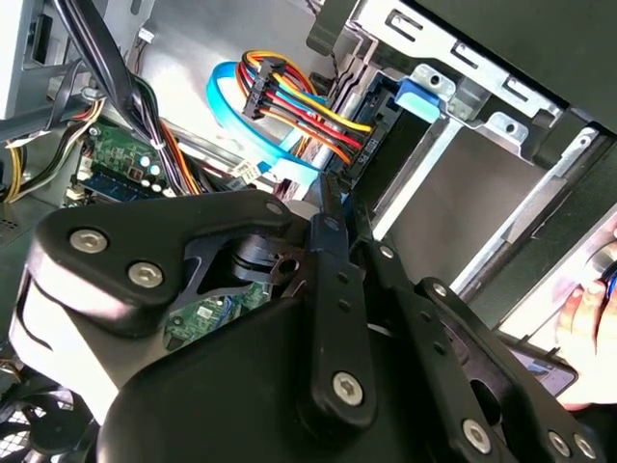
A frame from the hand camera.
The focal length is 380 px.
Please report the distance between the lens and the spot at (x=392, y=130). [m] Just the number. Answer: 0.153
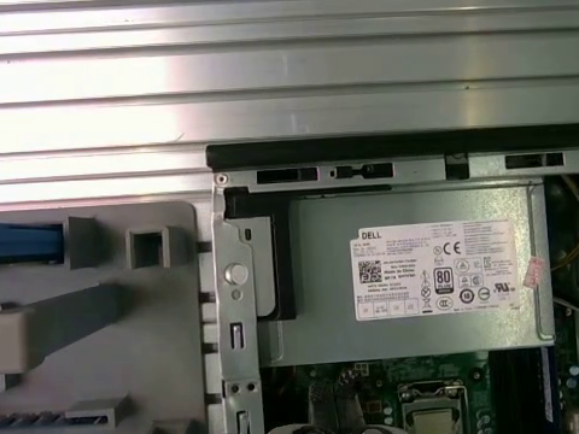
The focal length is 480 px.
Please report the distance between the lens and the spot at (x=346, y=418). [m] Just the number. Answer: 0.142
